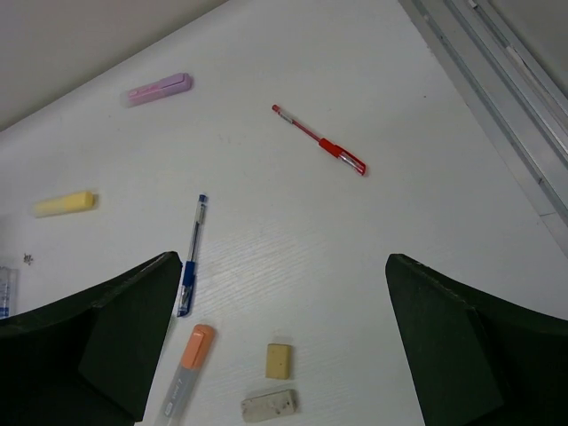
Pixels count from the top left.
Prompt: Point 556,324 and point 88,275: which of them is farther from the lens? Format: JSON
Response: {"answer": "point 88,275"}

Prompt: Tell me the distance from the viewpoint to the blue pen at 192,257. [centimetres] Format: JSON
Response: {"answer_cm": 42.0}

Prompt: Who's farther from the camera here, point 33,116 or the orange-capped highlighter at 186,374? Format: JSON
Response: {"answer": "point 33,116"}

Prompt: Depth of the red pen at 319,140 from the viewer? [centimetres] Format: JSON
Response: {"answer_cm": 40.8}

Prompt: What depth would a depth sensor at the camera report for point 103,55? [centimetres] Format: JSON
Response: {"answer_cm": 54.3}

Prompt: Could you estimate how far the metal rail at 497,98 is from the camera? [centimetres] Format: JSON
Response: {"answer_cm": 37.7}

